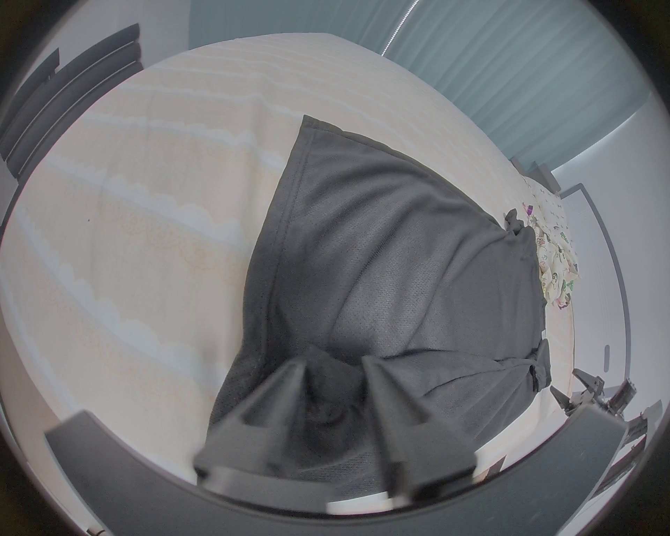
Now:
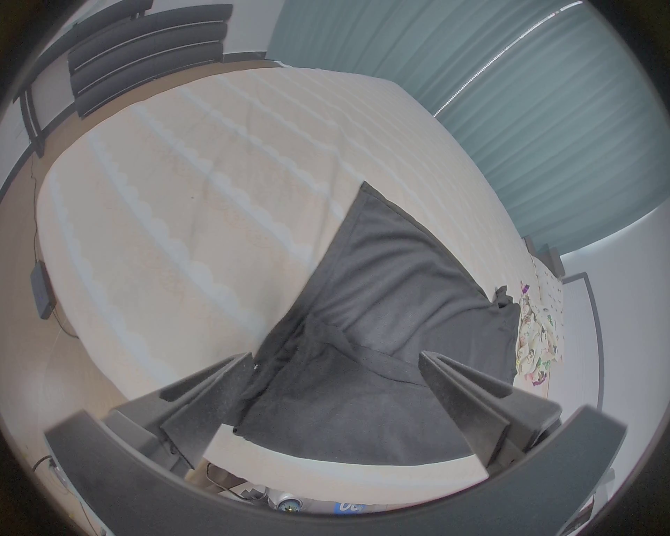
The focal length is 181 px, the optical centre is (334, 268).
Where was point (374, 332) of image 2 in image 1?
[375, 316]
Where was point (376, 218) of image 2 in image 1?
[333, 155]
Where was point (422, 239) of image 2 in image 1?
[407, 170]
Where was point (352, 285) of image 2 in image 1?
[320, 257]
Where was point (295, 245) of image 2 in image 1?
[215, 226]
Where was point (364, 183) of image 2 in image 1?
[306, 118]
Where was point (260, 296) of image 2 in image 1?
[181, 319]
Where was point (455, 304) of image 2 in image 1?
[470, 242]
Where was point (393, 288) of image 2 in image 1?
[386, 243]
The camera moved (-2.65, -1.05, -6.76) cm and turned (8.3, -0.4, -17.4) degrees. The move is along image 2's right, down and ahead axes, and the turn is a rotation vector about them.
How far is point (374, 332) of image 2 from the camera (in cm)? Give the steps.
In image 1: (375, 316)
Lens distortion: small
Corrected for the turn = (375, 316) rotated by (-8.3, 0.4, 17.4) degrees = (357, 356)
Disparity in y = 356 - 332 = 24 px
Pixels from centre = 356 - 268 = 88 px
Depth = (focal length · move down - pixels from centre · move ahead) / disparity = (181 · (-1.05) - 88 · (-6.76)) / 24 = (-190.05 - (-594.88)) / 24 = 404.83 / 24 = 16.9 cm
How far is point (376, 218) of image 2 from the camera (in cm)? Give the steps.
In image 1: (333, 155)
Lens distortion: too large to triangulate
Depth ≈ 22.8 cm
